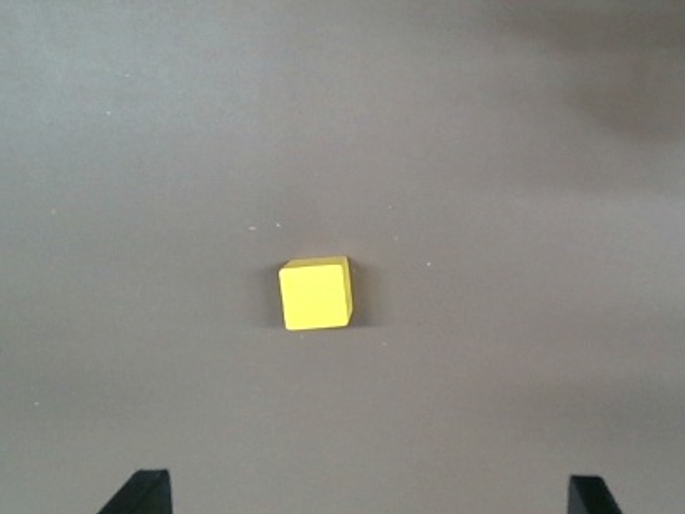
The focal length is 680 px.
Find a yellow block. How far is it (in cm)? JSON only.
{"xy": [318, 300], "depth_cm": 52.5}
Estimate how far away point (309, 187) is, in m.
0.56
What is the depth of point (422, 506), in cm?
60.4
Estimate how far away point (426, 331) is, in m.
0.58
